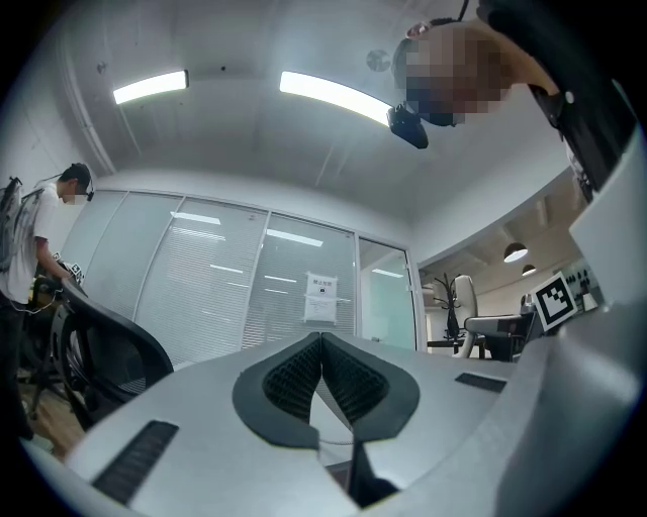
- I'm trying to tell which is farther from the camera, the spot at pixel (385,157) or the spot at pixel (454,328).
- The spot at pixel (385,157) is farther.
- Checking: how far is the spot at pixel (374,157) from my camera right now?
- The camera is 2.06 metres from the spot at pixel (374,157).
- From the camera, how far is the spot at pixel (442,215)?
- I'd say 1.81 metres.
